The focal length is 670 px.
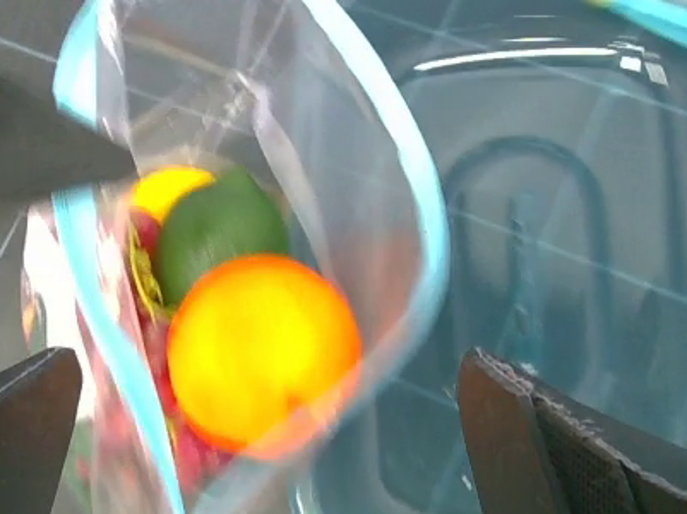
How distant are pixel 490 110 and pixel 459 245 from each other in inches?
3.52

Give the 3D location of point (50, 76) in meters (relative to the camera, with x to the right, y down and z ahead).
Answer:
(-0.206, -0.127, 0.458)

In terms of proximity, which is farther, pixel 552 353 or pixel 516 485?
pixel 552 353

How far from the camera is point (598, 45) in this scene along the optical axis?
1.438 feet

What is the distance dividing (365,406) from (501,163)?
16.9 cm

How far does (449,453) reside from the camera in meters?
0.384

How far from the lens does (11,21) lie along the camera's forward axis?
47.1 centimetres

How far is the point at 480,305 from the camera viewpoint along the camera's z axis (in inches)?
15.87

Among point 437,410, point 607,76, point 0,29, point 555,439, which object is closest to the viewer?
point 555,439

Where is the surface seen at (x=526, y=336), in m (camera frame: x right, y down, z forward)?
(0.105, 0.046, 0.397)

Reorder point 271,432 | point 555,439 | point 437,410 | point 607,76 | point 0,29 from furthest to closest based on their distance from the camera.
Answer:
1. point 0,29
2. point 607,76
3. point 437,410
4. point 271,432
5. point 555,439

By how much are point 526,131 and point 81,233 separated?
1.015ft

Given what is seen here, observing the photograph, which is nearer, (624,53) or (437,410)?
(437,410)

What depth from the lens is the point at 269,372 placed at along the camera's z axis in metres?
0.245

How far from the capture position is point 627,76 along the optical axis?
432 millimetres

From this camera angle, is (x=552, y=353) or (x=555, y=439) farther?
(x=552, y=353)

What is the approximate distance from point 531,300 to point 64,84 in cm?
29.0

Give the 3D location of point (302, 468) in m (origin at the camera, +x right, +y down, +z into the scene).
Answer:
(-0.024, 0.124, 0.387)

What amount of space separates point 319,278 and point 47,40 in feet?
1.062

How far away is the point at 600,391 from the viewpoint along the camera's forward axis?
38.8cm

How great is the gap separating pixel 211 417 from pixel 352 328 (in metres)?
0.064

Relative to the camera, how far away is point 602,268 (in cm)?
40.5

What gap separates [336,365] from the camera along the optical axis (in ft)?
0.827
